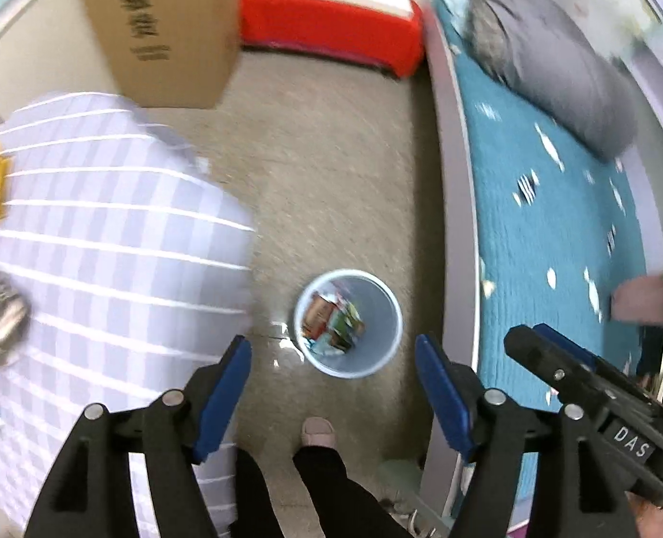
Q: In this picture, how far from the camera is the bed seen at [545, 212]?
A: It's 63.7 centimeters away.
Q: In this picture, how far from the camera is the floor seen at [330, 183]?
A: It's 99.4 centimeters away.
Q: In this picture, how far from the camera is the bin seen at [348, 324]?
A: It's 88.5 centimeters away.
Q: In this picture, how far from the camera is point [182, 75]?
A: It's 78.1 centimeters away.
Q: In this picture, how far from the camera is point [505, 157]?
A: It's 64.5 centimeters away.
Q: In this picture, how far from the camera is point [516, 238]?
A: It's 59.1 centimeters away.
